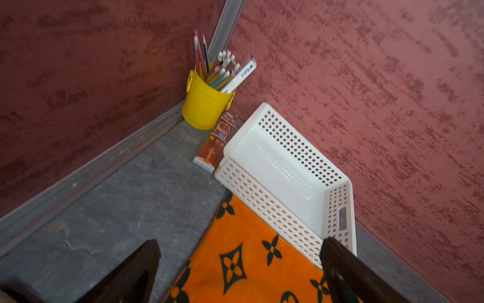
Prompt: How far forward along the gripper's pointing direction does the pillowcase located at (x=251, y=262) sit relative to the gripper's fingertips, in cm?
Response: 13.2 cm ahead.

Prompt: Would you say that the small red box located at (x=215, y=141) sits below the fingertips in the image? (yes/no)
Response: No.

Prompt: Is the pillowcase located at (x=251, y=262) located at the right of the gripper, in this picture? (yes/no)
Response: yes

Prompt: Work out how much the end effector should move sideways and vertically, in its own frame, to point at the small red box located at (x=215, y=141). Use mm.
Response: Go 59 mm left and 79 mm down.

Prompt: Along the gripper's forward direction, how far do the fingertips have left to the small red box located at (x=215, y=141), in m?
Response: About 0.311 m.

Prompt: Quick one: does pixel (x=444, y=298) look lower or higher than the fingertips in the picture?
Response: Pixel (x=444, y=298) is lower in the picture.

